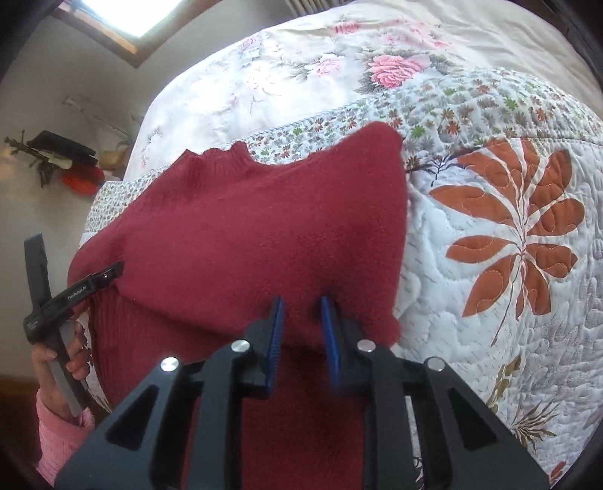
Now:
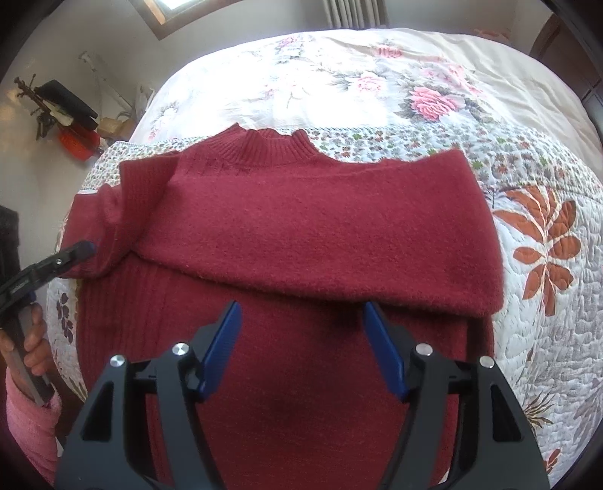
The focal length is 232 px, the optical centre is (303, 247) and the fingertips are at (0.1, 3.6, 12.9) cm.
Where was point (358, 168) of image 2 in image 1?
[285, 170]
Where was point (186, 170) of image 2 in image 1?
[149, 207]
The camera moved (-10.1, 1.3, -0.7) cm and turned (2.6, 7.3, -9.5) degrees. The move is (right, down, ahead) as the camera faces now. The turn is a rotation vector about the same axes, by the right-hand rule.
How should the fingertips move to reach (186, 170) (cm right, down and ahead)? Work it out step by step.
In image 1: (149, 207)
Lens distortion: too large to triangulate
Depth by eye: about 27.6 cm
Right of the camera: about -16.0 cm
Down from the camera: about -10.5 cm
Offset = (right, down, depth) - fingertips = (-16.0, -10.5, 27.6) - (0.1, 3.6, 12.9) = (-16.1, -14.1, 14.7) cm
Would closing now pinch that exact spot? no
